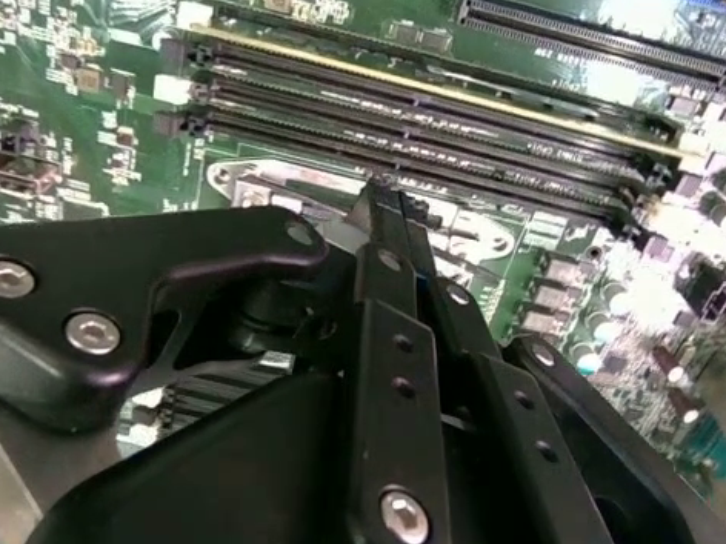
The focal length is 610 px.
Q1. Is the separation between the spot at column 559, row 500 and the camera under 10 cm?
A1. yes

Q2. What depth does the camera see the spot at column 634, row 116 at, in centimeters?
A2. about 18.2 cm

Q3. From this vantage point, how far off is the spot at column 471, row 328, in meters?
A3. about 0.115 m

